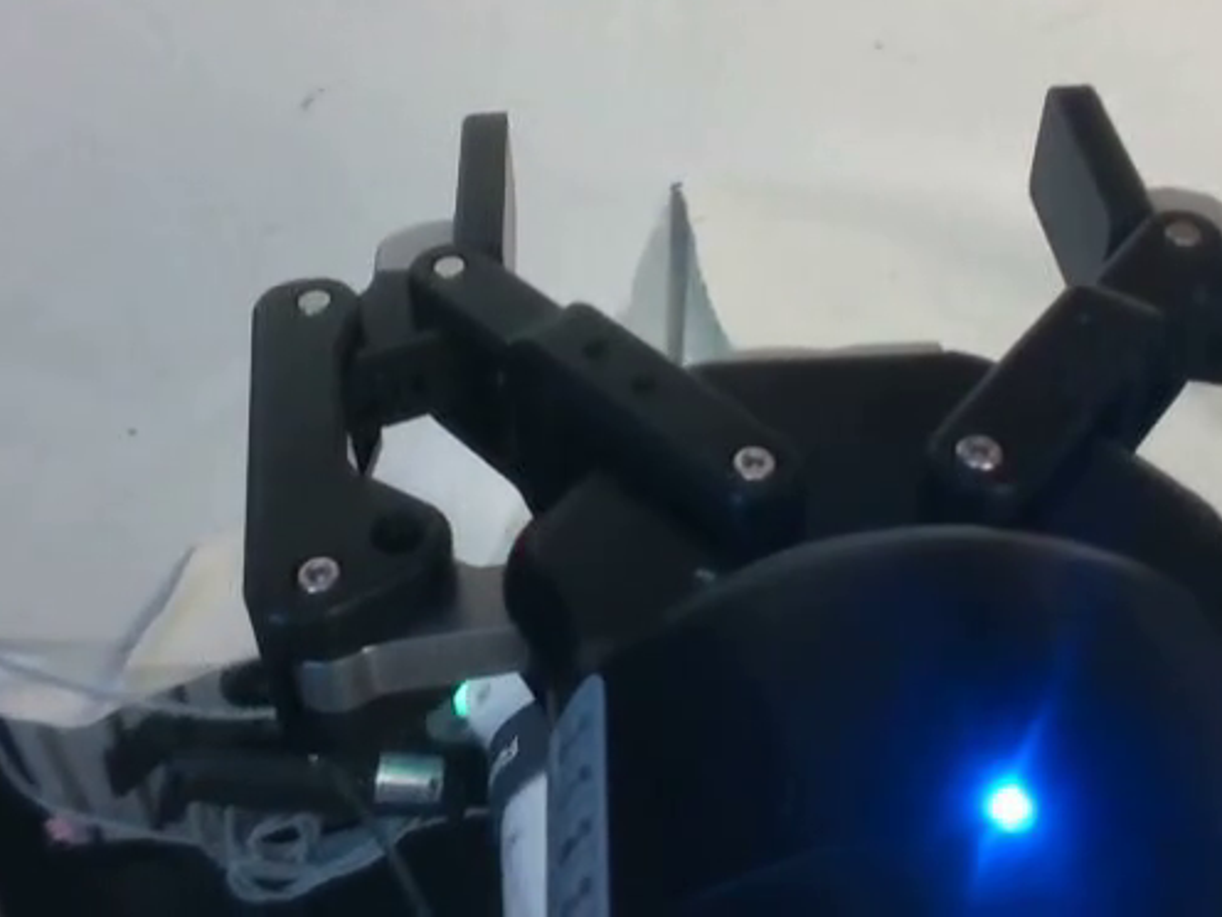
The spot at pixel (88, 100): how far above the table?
~0.0 cm.
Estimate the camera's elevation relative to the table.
~50.3 cm.
